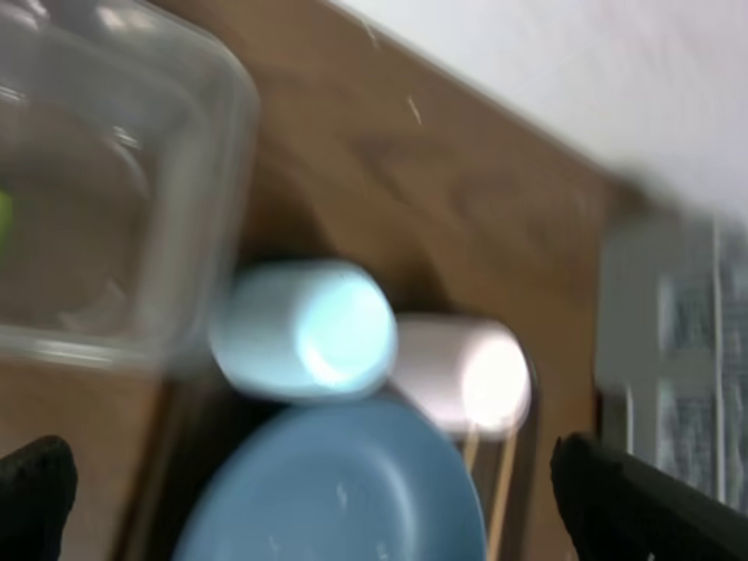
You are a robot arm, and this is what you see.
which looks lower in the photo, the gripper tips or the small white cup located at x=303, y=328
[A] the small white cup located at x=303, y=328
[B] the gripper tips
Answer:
[B]
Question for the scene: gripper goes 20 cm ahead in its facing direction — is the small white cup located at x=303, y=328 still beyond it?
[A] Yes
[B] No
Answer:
[B]
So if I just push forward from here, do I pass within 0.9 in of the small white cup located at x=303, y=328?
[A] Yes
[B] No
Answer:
[B]
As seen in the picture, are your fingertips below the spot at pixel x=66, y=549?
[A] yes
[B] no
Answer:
[B]
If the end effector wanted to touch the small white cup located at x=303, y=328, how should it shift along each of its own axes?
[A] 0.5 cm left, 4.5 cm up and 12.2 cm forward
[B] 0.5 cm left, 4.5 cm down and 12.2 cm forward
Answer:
[B]
